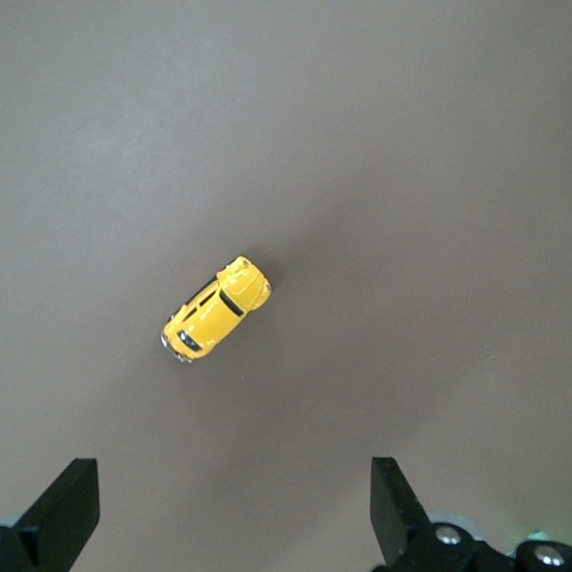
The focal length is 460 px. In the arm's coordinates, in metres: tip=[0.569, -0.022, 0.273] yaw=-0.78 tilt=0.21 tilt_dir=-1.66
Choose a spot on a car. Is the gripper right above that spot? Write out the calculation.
Car: at (238, 288)
Spot straight below the gripper: (213, 290)
Gap right in the picture ≈ 0.023 m
Gap up in the picture ≈ 0.000 m
Picture right, in the arm's axes = (cos(yaw), sin(yaw)) = (cos(-0.78), sin(-0.78)) = (0.711, -0.703)
Picture up, in the arm's axes = (-sin(yaw), cos(yaw)) = (0.703, 0.711)
Move = gap right × picture right + gap up × picture up = 0.023 × (0.711, -0.703) + 0.000 × (0.703, 0.711) = (0.016, -0.016) m
Goal = tip + move = (0.569, -0.022) + (0.016, -0.016) = (0.585, -0.038) m
Length of the move = √(0.016² + (-0.016)²) = 0.023 m
Lined up (within 0.02 m)? 0.023 ≥ 0.02, so no
